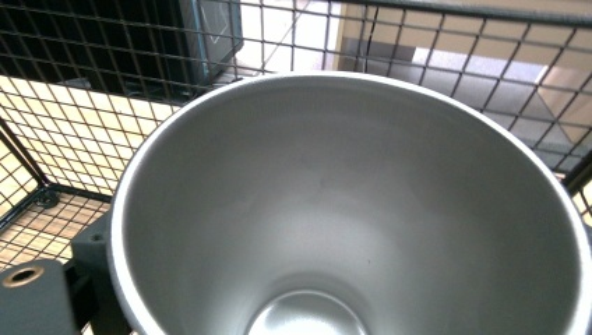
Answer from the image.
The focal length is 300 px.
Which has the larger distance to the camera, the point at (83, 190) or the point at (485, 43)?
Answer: point at (485, 43)
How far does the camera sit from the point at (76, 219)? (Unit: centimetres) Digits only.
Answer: 22.8
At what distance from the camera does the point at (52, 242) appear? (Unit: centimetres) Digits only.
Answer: 21.4
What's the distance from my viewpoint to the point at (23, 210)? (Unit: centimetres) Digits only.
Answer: 23.1
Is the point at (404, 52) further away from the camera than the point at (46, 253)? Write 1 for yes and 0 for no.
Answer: 1
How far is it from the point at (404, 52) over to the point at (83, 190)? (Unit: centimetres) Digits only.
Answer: 202.1
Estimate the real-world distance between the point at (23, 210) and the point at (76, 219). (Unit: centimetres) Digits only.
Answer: 4.4
